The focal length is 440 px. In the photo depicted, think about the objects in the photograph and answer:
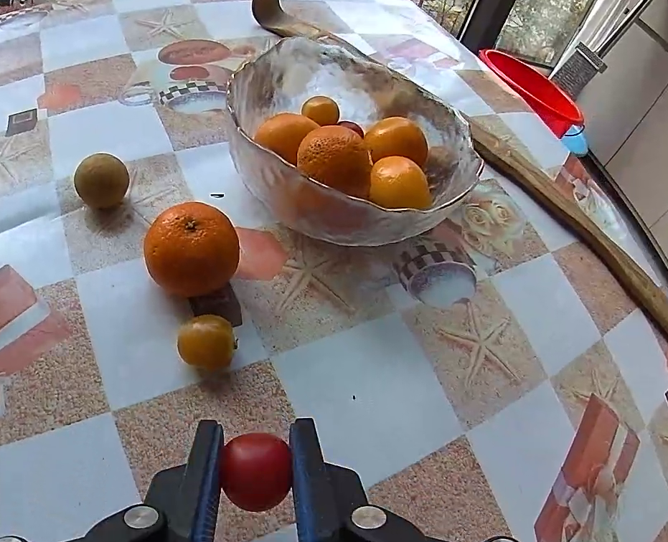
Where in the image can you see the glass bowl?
[252,144]

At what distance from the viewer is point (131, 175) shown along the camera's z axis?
8.16 inches

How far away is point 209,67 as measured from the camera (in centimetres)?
27.9

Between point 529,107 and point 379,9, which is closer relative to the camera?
point 529,107

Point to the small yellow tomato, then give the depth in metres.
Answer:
(206, 342), 0.152 metres

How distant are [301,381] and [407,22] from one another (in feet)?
1.304

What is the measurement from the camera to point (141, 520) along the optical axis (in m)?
0.068

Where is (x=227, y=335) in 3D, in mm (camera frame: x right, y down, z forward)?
(-39, 23, 156)

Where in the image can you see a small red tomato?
(256, 472)

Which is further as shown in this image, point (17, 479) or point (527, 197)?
point (527, 197)

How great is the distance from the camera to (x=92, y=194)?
0.588 feet

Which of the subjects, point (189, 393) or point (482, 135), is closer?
point (189, 393)

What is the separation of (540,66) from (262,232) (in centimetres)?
202.1

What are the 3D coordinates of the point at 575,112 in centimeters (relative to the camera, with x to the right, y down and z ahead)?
(71.1, -46.7, 109.1)

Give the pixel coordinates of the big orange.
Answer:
(190, 249)

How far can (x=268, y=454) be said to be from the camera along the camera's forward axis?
10.6 centimetres

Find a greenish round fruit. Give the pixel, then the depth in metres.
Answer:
(102, 181), 0.178 metres

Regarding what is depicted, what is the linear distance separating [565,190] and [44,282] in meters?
0.350

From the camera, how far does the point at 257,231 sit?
20.9cm

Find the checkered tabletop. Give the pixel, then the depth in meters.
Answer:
(433, 416), 0.180 meters

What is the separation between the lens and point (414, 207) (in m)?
0.205

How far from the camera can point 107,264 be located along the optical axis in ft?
0.576

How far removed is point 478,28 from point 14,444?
1.517 metres
